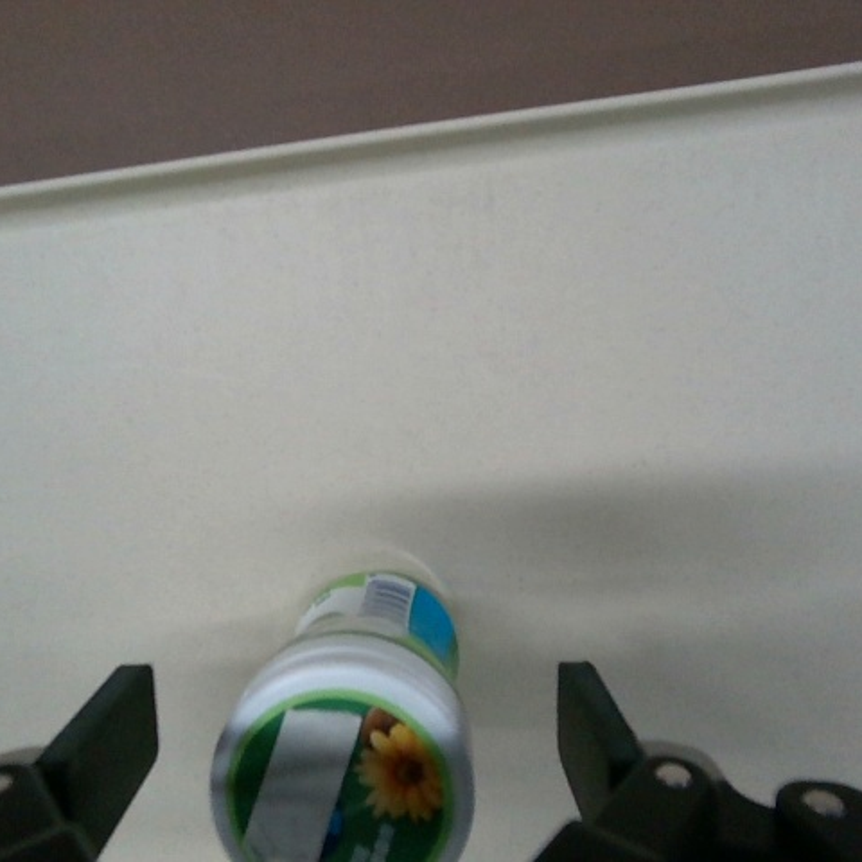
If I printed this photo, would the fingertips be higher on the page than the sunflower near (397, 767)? Yes.
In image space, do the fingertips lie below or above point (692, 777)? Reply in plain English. The fingertips appear above point (692, 777) in the photo.
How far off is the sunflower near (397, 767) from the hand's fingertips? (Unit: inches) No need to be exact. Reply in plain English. Straight-line range from the fingertips to the sunflower near (397, 767): 1 in.
